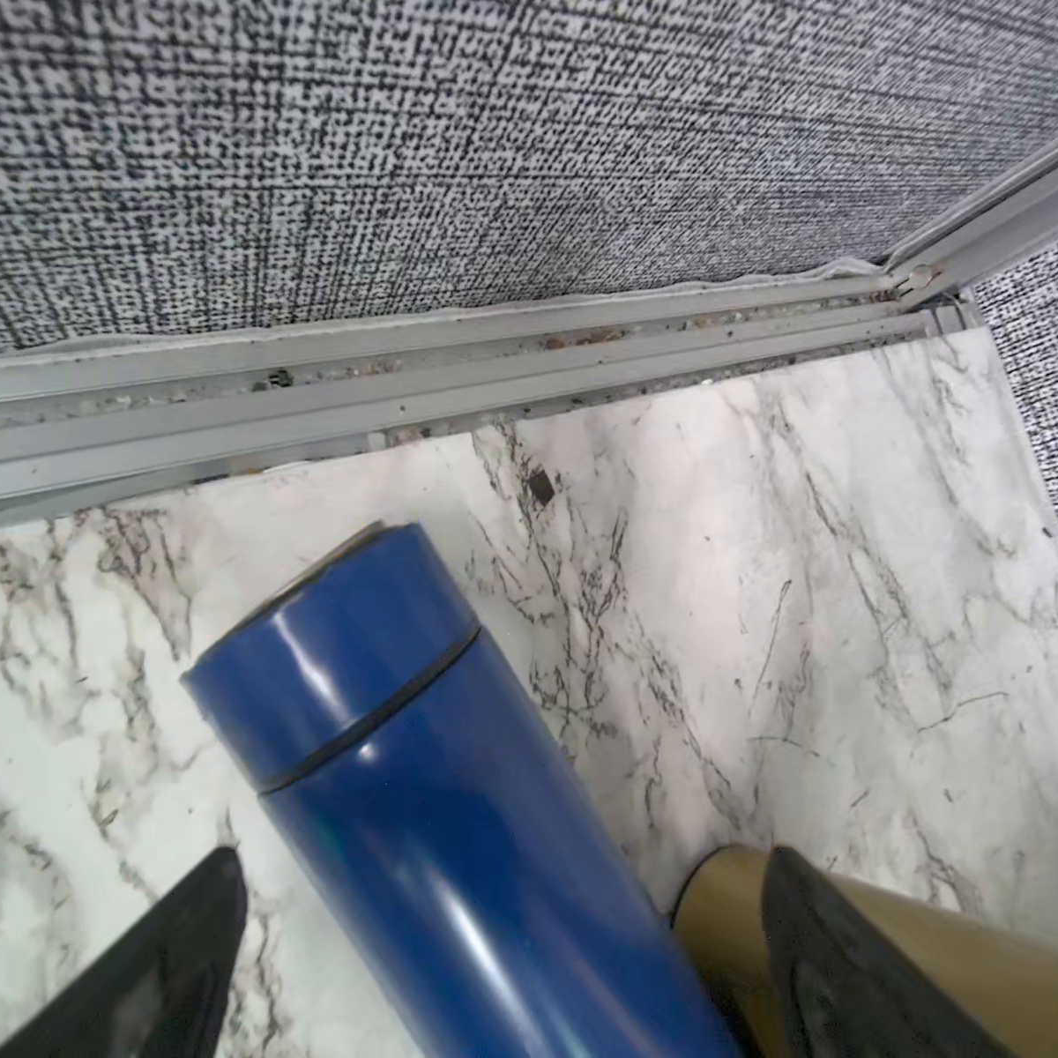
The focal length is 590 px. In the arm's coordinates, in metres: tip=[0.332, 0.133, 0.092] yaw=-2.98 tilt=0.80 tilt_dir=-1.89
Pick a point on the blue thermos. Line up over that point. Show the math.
Blue thermos: at (452, 824)
Where the gripper would land: (434, 833)
Offset right in the picture ≈ 0.003 m
Offset up in the picture ≈ 0.001 m
Picture right, in the arm's axes = (cos(yaw), sin(yaw)) = (cos(-2.98), sin(-2.98)) = (-0.987, -0.161)
Picture up, in the arm's axes = (-sin(yaw), cos(yaw)) = (0.161, -0.987)
Move = offset right × picture right + offset up × picture up = 0.003 × (-0.987, -0.161) + 0.001 × (0.161, -0.987) = (-0.003, -0.001) m
Target = tip + move = (0.332, 0.133) + (-0.003, -0.001) = (0.329, 0.132) m
Length of the move = √((-0.003)² + (-0.001)²) = 0.003 m
Lined up to begin with (within 0.02 m)? 0.003 < 0.02, so yes
